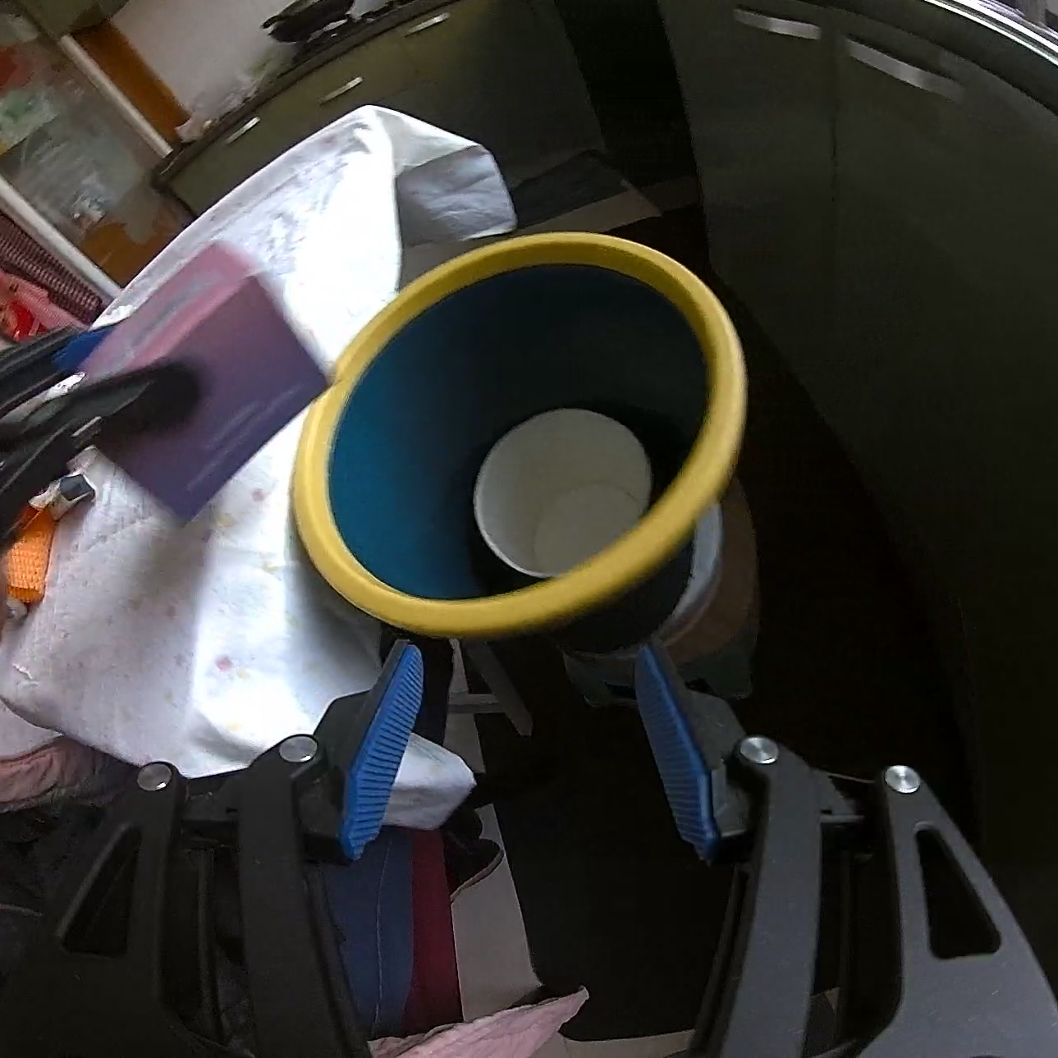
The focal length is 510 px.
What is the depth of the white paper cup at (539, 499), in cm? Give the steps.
Real size ≈ 13.1 cm
Edge pixels: (481, 535), (637, 440)
Apparent size = sqrt((637 - 481)^2 + (535 - 440)^2) = 183 px
Depth = focal length * real size / apparent size = 510 * 13.1 / 183 = 36.5 cm
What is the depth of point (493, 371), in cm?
33.6
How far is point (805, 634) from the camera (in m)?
0.674
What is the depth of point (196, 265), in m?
0.132
